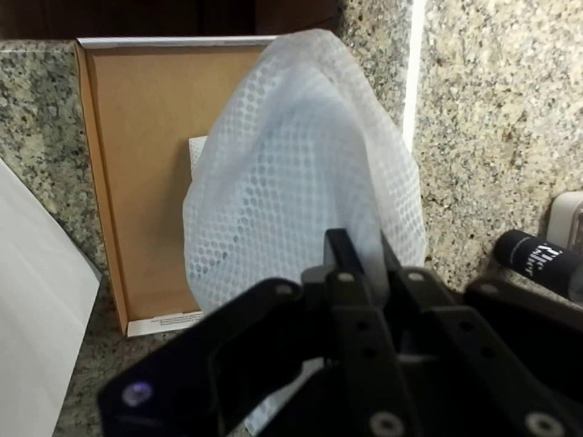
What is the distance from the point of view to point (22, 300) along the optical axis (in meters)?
0.431

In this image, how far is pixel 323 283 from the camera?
12.8 centimetres

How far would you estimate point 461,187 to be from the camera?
77.1 centimetres

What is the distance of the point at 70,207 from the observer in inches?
23.72

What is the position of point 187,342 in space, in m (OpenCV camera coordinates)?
(-0.023, 0.028, 0.099)

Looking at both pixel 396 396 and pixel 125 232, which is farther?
pixel 125 232

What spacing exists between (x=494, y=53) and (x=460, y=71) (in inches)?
2.60

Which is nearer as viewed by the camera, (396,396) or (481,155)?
(396,396)

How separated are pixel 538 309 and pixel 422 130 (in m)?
0.644

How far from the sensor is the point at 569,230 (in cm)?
79.6

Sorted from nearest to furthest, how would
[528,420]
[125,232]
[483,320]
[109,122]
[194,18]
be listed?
[528,420]
[483,320]
[109,122]
[125,232]
[194,18]

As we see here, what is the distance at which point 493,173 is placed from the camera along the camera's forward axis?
78.2 centimetres

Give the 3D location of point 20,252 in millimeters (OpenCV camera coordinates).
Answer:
(-291, 37, 470)

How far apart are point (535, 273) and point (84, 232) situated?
0.708 metres

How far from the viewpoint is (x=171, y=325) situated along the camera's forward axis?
0.663 metres

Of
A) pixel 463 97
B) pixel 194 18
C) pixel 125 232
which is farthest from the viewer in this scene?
pixel 194 18

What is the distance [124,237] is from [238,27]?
1.046m

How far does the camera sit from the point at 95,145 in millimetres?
568

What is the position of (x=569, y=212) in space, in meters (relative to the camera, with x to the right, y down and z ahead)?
(0.490, -0.011, 0.799)

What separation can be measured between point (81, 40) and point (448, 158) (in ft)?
1.864

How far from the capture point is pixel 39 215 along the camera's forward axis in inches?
22.19

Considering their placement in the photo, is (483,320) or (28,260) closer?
(483,320)

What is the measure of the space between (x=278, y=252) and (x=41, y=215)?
50.6cm
